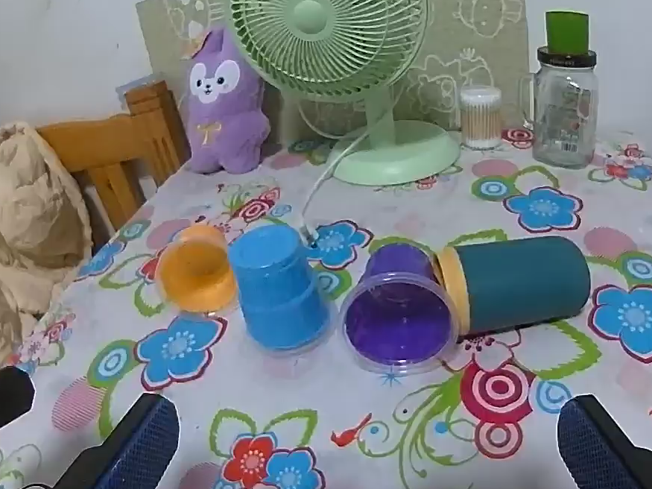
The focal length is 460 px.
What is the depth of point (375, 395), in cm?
30.2
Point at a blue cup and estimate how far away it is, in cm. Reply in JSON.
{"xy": [281, 300], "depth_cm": 31.6}
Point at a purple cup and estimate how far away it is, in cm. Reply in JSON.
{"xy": [397, 317], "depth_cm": 32.4}
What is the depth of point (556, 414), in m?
0.264
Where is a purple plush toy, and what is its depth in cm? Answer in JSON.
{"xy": [227, 122], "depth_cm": 60.5}
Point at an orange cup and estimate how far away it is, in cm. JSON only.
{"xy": [194, 273], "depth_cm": 42.3}
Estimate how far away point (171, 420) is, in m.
0.108
